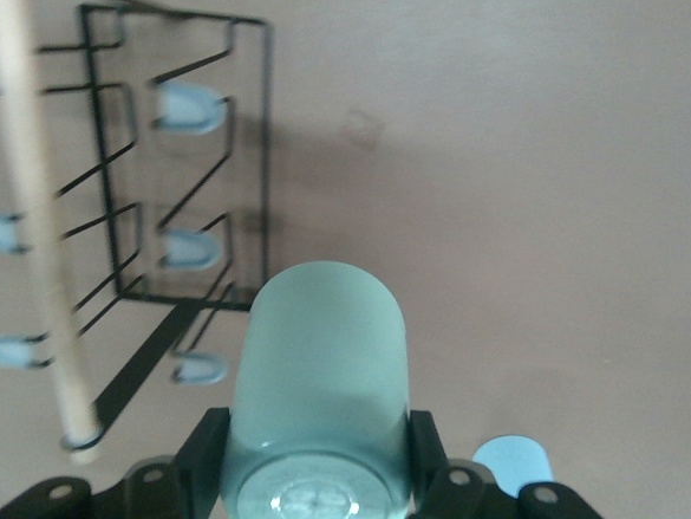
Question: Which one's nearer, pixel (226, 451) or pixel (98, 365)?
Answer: pixel (226, 451)

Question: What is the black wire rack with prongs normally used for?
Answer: Holding or drying cups

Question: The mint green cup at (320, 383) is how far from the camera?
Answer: about 13.8 centimeters

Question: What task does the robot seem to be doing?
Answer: Handling a cup near a rack

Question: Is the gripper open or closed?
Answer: Open around the cup's width

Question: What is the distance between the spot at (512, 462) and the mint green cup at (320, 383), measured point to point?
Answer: about 36.5 centimeters

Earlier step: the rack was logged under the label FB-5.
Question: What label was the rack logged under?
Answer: FB-5

